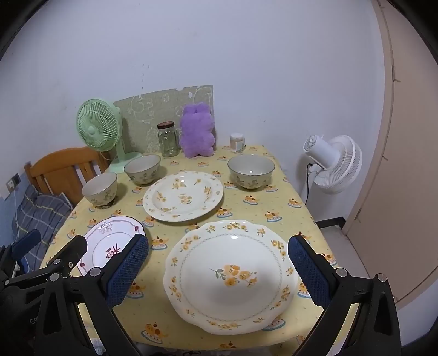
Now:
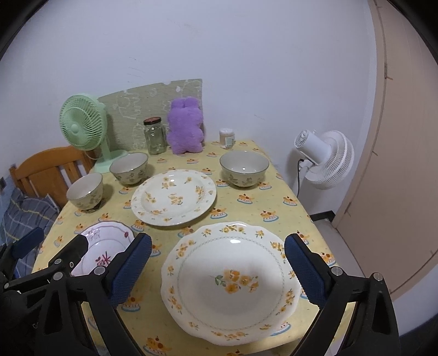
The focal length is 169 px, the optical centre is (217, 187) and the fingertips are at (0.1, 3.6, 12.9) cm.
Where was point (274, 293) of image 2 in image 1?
[271, 289]
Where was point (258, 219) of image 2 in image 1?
[261, 219]
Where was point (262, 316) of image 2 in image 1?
[257, 310]
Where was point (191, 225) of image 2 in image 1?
[198, 222]
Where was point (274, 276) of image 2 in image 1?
[273, 273]
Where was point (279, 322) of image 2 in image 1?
[273, 317]
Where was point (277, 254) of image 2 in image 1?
[276, 251]
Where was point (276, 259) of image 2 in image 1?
[275, 256]
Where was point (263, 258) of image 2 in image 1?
[263, 255]
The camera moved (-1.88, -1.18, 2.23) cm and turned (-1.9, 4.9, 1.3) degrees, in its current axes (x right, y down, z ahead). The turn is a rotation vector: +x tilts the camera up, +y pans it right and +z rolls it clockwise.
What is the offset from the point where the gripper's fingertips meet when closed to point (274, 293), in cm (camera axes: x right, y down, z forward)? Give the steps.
Match in image 1: (271, 289)
Lens distortion: too large to triangulate
Depth by eye: about 21.3 cm
Right of the camera: about 8.8 cm
Down from the camera: about 16.4 cm
From the fingertips = (right, down, depth) - fingertips = (8.8, 16.4, 21.3) - (0.1, 3.6, 12.9) = (8.7, 12.8, 8.4) cm
Between the fingers? no
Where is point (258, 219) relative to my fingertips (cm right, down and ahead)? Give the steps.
Match in image 1: (261, 219)
Lens distortion: too large to triangulate
Depth by eye: about 35.9 cm
Right of the camera: about 8.9 cm
Down from the camera: about 6.9 cm
From the fingertips = (right, down, depth) - fingertips = (8.9, 6.9, 35.9) - (0.1, 3.6, 12.9) = (8.8, 3.3, 23.0) cm
Between the fingers? no
